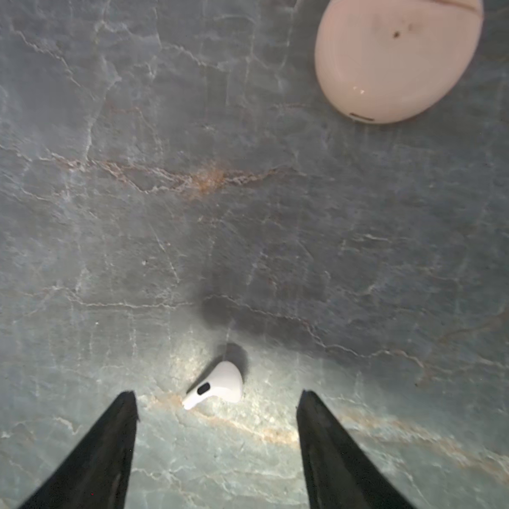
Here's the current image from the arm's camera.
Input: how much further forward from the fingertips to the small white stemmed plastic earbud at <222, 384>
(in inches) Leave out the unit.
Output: 0.8
